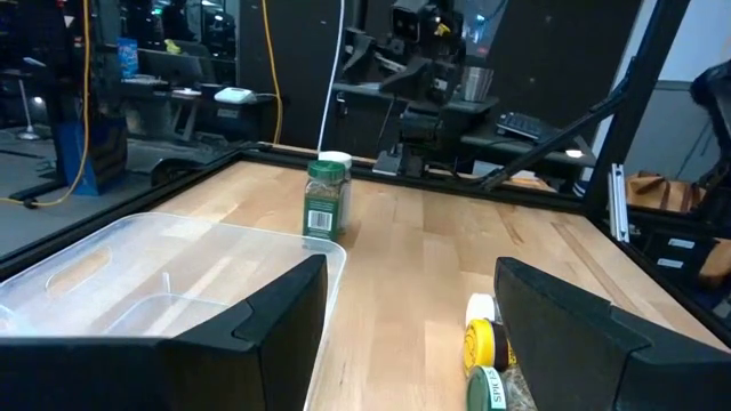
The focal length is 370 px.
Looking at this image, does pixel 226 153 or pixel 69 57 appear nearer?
pixel 226 153

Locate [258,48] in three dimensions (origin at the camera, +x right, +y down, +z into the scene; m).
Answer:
(-0.759, -1.108, 2.533)

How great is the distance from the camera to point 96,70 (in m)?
2.24

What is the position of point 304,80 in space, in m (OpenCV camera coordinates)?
(-0.437, -0.874, 2.501)

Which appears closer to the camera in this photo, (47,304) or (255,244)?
(47,304)

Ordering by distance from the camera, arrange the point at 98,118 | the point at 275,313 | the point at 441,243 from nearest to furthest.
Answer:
the point at 275,313
the point at 441,243
the point at 98,118

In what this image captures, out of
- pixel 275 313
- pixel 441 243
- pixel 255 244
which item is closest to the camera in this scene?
pixel 275 313

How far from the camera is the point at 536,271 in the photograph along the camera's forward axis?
0.09 meters

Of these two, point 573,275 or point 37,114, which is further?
point 37,114

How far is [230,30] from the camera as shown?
317.2 cm

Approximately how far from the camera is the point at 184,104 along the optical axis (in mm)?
2193

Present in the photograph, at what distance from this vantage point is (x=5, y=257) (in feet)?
1.14

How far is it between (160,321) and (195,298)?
0.130 ft

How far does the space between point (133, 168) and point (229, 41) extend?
1.34m

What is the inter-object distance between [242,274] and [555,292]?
1.218 ft

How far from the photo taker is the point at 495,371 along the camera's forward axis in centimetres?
26.4

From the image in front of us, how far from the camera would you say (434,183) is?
756mm

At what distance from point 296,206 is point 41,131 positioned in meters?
4.04

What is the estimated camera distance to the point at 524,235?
60.8 centimetres

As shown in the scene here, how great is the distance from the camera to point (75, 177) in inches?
98.09

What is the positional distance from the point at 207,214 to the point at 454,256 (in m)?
0.35

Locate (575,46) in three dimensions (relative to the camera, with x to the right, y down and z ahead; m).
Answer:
(1.318, -1.045, 2.343)

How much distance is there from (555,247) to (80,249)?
2.089 ft
